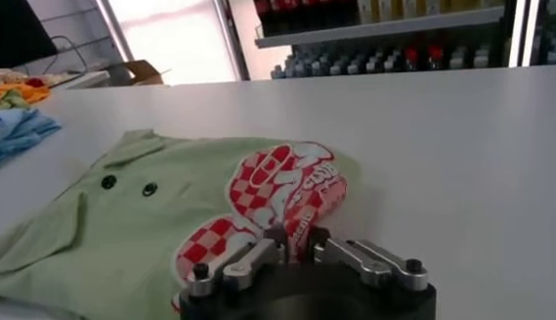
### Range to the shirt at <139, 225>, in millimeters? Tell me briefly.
Around 264mm.

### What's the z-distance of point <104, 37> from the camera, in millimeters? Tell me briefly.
Roughly 2782mm from the viewpoint.

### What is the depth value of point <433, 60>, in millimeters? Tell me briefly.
Depth: 1057mm.

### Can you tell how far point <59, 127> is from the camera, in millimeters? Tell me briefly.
653mm from the camera.

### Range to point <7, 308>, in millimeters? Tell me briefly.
239mm or so.

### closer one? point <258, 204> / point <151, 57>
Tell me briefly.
Looks like point <258, 204>.

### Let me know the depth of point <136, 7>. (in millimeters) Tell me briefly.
I'd say 2469mm.

